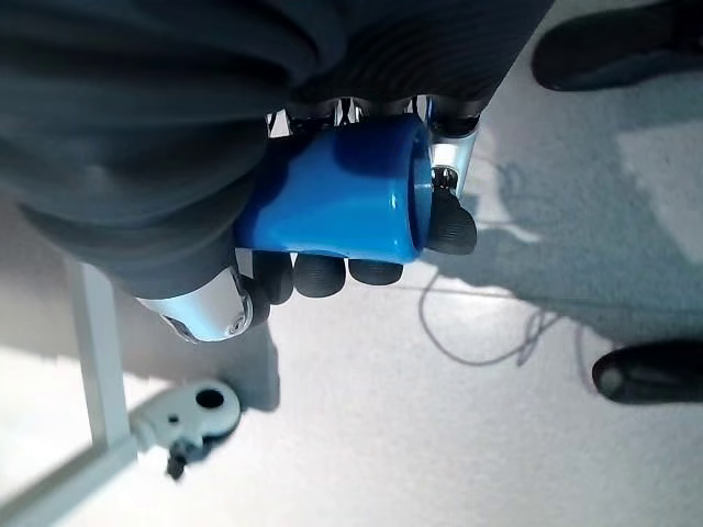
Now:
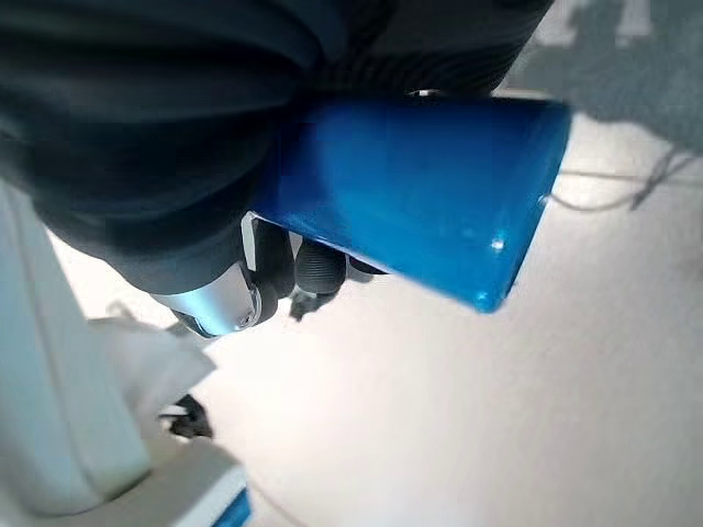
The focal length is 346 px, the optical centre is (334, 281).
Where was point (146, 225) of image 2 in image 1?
on the gripper
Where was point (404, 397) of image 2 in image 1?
out of view
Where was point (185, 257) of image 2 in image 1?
on the gripper
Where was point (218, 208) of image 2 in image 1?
on the gripper
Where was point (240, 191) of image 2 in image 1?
on the gripper
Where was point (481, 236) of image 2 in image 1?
moved
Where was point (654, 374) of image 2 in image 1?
[590, 511]
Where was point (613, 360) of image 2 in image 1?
[548, 501]
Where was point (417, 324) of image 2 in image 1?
[339, 485]
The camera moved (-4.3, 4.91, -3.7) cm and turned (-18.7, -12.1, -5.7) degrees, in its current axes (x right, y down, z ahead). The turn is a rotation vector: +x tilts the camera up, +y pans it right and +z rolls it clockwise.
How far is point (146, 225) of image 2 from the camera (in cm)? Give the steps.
Same point in image 1: it moves with the camera, so can't triangulate
Estimated depth ~ 6.2 cm
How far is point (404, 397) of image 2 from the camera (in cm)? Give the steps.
Same point in image 1: out of view, so can't triangulate
Estimated depth ~ 67.4 cm
